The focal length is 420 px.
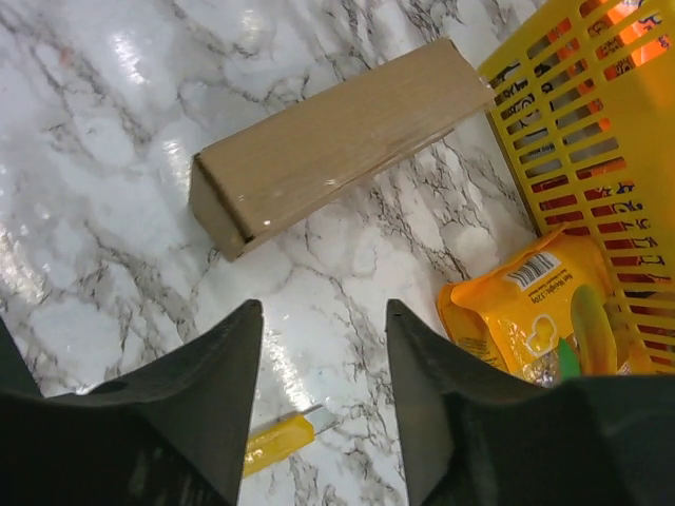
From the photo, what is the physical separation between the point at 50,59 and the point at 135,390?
10.92 inches

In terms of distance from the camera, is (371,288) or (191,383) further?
(371,288)

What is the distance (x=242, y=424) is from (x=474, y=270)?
0.972 ft

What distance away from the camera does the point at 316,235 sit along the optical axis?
31.5 cm

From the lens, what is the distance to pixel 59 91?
10.14 inches

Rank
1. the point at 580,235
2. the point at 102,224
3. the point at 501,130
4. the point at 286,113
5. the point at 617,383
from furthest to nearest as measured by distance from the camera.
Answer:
the point at 501,130 > the point at 580,235 > the point at 102,224 > the point at 286,113 > the point at 617,383

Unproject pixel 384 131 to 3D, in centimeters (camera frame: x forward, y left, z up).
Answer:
(22.7, -2.4, 6.8)

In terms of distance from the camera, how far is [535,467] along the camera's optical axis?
42 mm

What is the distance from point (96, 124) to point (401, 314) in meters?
0.245

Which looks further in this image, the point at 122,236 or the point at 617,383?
the point at 122,236

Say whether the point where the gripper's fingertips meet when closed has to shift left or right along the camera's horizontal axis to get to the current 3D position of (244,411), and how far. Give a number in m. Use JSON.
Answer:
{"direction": "left", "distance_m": 0.021}

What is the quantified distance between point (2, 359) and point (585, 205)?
16.42 inches

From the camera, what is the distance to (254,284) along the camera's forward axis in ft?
0.965

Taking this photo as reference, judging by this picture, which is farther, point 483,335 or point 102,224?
point 483,335

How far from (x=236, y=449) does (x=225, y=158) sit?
13.6 cm

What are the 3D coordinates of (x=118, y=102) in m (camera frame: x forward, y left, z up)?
(0.270, 0.146, 0.100)

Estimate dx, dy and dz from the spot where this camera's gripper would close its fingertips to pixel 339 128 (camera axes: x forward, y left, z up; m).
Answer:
(0.072, -0.005, 0.087)

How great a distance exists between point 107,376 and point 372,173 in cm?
20.5

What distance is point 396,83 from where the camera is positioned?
0.240 m

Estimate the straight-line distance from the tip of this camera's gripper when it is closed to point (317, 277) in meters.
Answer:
0.164

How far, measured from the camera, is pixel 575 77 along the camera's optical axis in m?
0.294

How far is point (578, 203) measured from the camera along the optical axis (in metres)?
0.337

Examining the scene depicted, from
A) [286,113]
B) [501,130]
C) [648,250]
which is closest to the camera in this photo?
[286,113]

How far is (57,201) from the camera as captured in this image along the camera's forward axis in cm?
25.2

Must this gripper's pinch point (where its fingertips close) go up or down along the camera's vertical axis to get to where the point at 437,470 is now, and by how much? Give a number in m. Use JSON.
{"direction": "down", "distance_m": 0.018}

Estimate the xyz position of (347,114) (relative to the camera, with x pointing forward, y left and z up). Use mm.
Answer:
(225, -4, 77)

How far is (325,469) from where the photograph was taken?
302 millimetres
